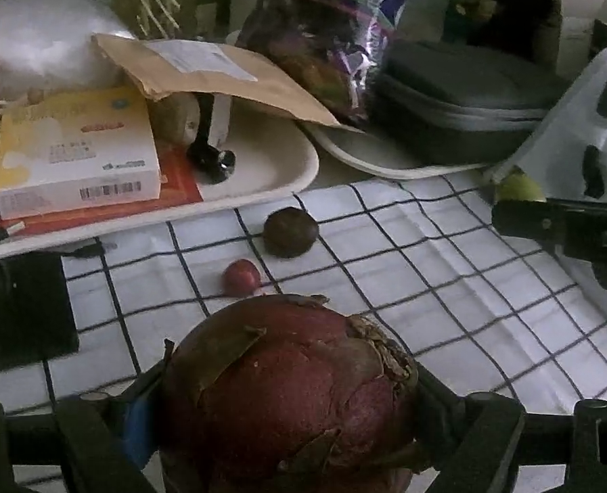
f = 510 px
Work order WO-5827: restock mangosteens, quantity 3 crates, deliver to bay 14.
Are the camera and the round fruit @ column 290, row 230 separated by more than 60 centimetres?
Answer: Nope.
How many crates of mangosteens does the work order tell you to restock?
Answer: The work order calls for 3 crates of mangosteens.
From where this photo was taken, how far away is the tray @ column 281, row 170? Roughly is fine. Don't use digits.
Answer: Thirty-seven centimetres.
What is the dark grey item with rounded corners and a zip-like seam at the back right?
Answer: It looks like a dark grey carrying case.
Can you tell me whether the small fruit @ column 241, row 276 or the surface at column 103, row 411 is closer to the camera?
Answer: The surface at column 103, row 411.
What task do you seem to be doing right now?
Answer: Gripping a dragon fruit
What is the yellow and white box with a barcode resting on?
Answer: A red item on a tray
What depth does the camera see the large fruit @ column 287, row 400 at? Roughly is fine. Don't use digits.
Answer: Eleven centimetres.
